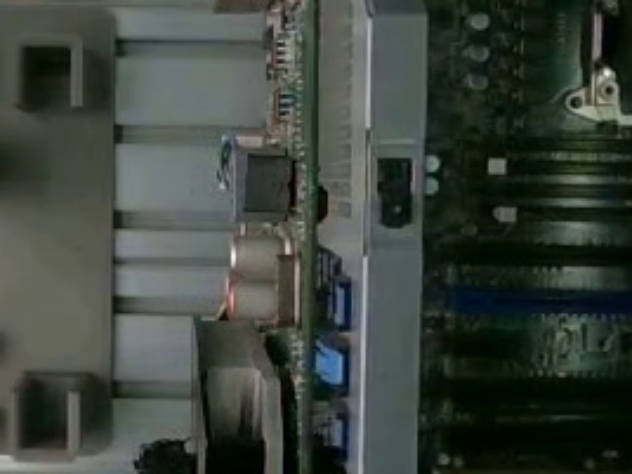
Assess if the spot at pixel (378, 458) is at a larger distance from the camera than the spot at pixel (12, 109). Answer: nope
In this picture, how far from the camera is the spot at pixel (211, 109)? Answer: Estimated at 16.6 inches.
Where along the depth axis is the spot at pixel (380, 321), counting from the camera? Answer: Close to 10.5 inches.
What's the 3D distance the spot at pixel (378, 458) to the spot at pixel (390, 38)? Answer: approx 4.7 inches
How far is the spot at pixel (395, 74) from me, looking through this camera? Answer: 10.3 inches or so.
